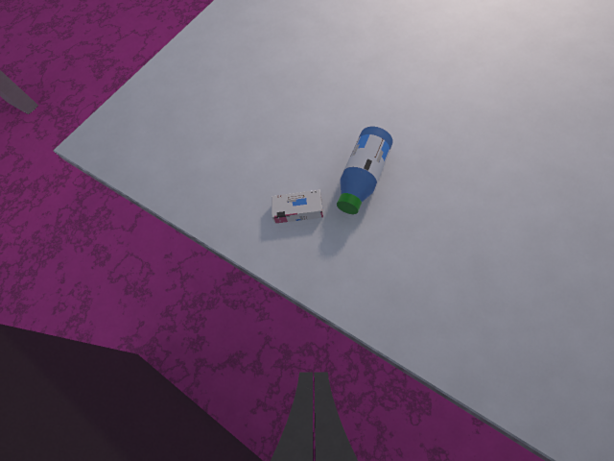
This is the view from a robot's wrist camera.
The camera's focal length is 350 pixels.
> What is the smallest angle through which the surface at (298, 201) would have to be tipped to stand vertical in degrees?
90 deg
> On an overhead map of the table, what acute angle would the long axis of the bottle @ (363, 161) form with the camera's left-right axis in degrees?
67 deg
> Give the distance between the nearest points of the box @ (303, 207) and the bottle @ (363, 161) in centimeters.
2.0 cm
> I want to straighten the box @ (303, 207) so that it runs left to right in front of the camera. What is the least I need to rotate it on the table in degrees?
4 deg
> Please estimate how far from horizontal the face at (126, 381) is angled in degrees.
90 deg
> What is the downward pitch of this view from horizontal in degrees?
62 deg
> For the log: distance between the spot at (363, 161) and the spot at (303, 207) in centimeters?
9.8 cm
